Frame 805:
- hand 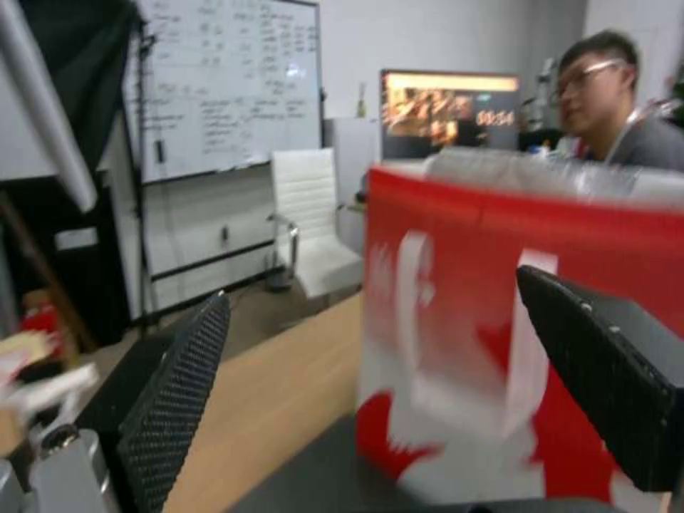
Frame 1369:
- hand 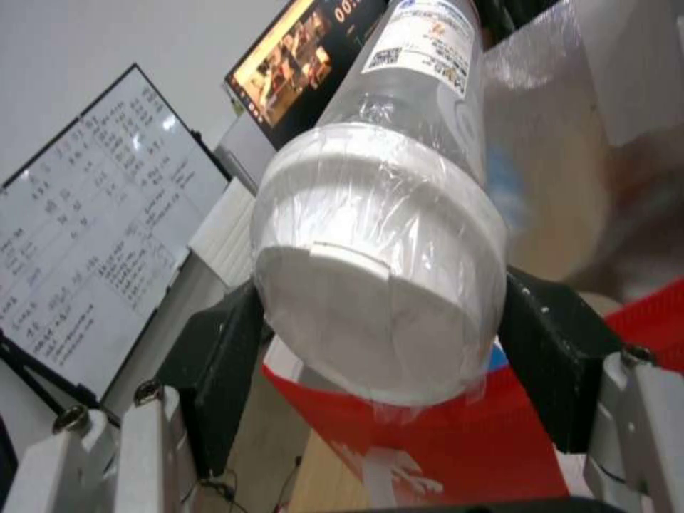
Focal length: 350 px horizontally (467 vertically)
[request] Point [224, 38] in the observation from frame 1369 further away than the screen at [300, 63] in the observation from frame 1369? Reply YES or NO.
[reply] YES.
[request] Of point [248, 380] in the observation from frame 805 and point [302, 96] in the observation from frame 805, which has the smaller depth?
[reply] point [248, 380] in the observation from frame 805
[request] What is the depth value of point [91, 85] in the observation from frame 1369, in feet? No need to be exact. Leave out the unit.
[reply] 7
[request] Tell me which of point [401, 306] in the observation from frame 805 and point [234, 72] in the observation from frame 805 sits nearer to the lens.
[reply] point [401, 306] in the observation from frame 805
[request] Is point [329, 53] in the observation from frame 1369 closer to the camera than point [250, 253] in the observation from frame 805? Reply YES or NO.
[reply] YES.
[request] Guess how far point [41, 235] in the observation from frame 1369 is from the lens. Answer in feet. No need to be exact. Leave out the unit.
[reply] 6
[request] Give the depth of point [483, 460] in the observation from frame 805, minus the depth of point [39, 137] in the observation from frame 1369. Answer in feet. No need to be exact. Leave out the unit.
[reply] -5
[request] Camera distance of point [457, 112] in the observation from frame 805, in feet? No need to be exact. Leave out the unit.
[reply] 5
